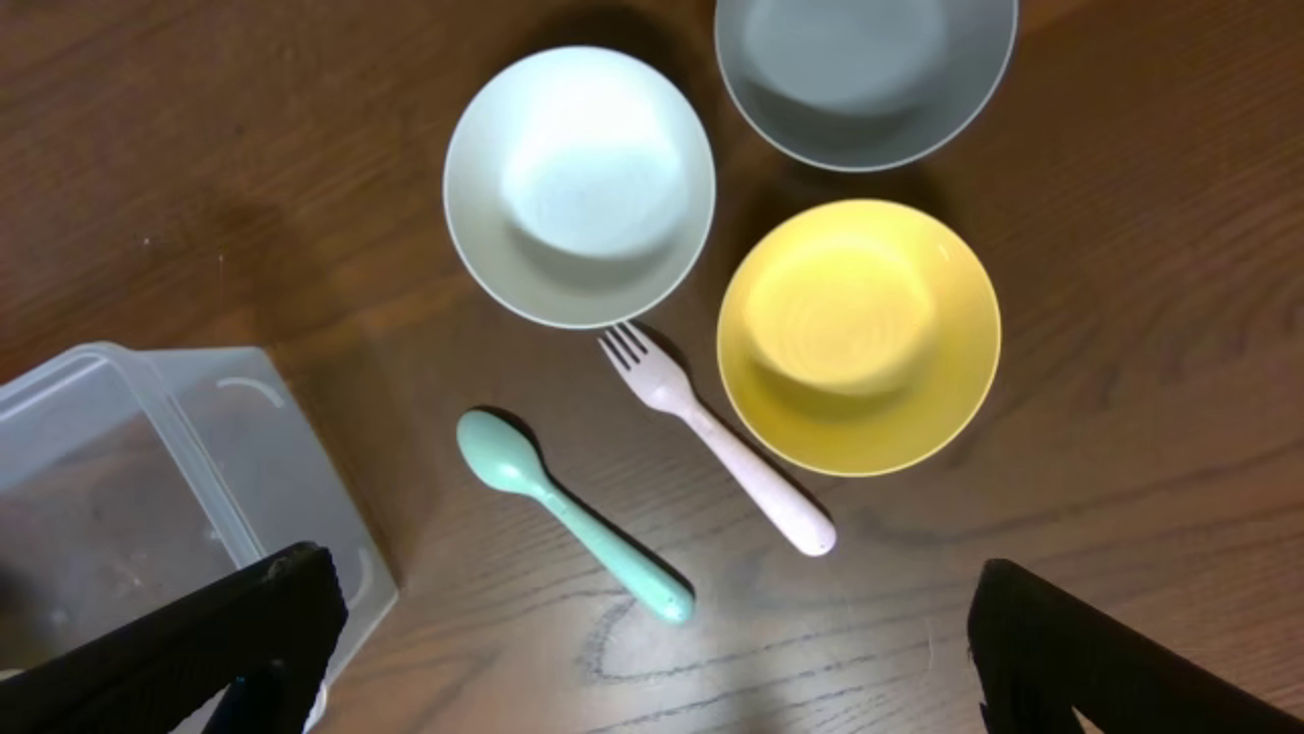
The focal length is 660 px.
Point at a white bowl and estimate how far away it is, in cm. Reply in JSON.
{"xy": [577, 166], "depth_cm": 32.8}
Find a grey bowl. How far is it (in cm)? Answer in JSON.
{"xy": [862, 78], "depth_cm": 30.9}
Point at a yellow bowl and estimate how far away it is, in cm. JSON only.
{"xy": [858, 339], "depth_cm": 32.5}
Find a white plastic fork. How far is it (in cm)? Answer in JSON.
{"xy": [644, 365], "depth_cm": 33.2}
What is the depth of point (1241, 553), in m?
0.320
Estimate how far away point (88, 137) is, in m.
0.355
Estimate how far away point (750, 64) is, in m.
0.310
